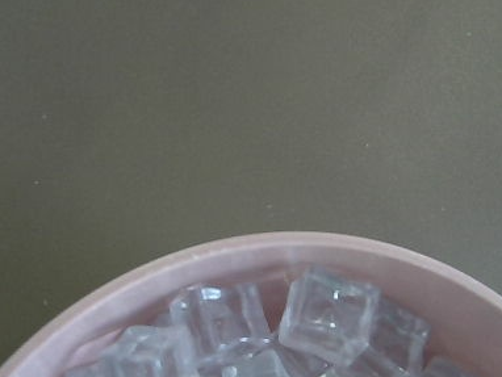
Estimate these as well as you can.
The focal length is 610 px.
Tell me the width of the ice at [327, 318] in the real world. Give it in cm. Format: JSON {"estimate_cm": 2.8}
